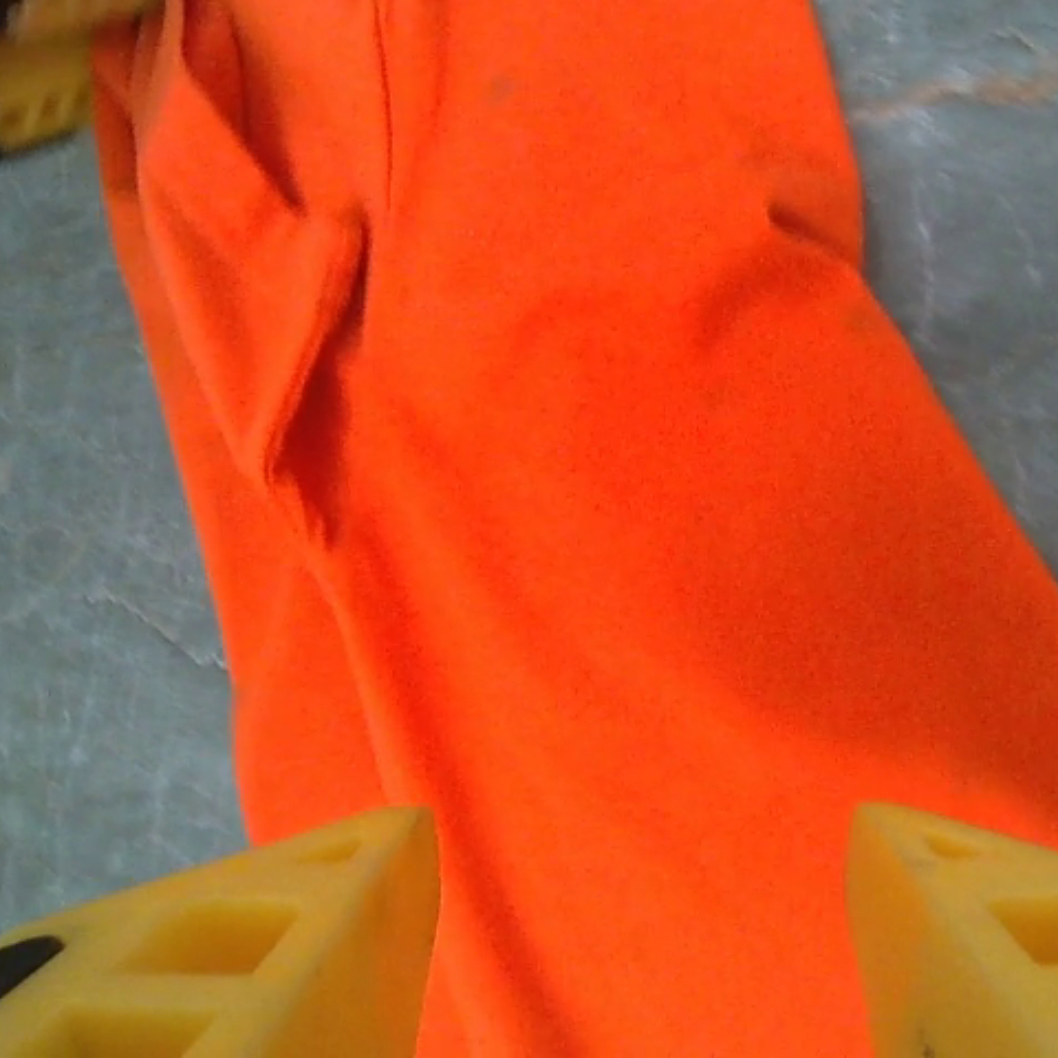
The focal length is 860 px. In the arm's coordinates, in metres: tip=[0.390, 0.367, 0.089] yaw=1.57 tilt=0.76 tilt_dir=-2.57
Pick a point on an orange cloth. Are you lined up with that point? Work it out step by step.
Orange cloth: at (616, 556)
Where the gripper would land if it went straight down: (802, 779)
Gap right in the image ≈ -0.035 m
Gap up in the image ≈ 0.041 m
Image right, in the arm's axes = (cos(yaw), sin(yaw)) = (cos(1.57), sin(1.57)) = (0.001, 1.000)
Image up, in the arm's axes = (-sin(yaw), cos(yaw)) = (-1.000, 0.001)
Move = gap right × image right + gap up × image up = -0.035 × (0.001, 1.000) + 0.041 × (-1.000, 0.001) = (-0.041, -0.035) m
Target = tip + move = (0.390, 0.367) + (-0.041, -0.035) = (0.349, 0.332) m
Length of the move = √((-0.041)² + (-0.035)²) = 0.054 m
Lined up (within 0.02 m)? 0.054 ≥ 0.02, so no
